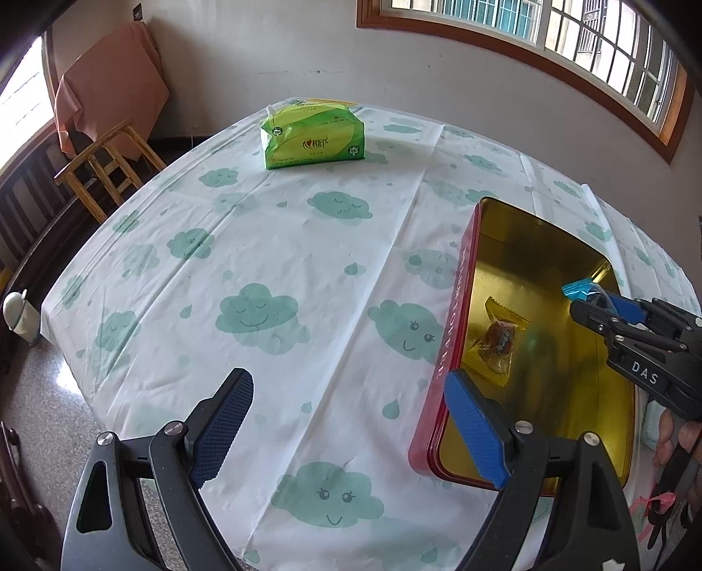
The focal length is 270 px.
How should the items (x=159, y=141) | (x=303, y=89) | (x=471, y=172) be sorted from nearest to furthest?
(x=471, y=172), (x=303, y=89), (x=159, y=141)

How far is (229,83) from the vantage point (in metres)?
1.108

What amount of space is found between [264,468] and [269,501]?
23 mm

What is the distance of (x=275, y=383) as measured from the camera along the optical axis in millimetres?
174

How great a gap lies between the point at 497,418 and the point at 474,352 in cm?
10.9

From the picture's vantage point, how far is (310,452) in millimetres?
149

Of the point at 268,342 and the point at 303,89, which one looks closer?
the point at 268,342

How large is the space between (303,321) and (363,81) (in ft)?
4.028

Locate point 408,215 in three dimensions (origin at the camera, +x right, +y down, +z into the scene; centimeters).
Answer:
(6.2, -8.9, 27.2)

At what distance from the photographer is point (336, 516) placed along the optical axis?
126 millimetres

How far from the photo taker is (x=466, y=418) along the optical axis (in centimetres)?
8.9

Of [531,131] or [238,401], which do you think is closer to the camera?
[238,401]

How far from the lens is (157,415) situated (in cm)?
15.1

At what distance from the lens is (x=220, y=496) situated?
0.414 ft

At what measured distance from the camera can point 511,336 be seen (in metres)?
0.169

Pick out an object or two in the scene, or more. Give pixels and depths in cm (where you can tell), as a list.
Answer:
- blue-wrapped snack [578, 289]: 16.8 cm
- green tissue pack [314, 136]: 29.5 cm
- wooden stool [105, 167]
- yellow-wrapped snack [500, 340]: 16.8 cm

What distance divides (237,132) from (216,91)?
1.397 m

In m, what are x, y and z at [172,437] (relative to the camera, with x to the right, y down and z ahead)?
(-0.055, 0.043, 0.062)
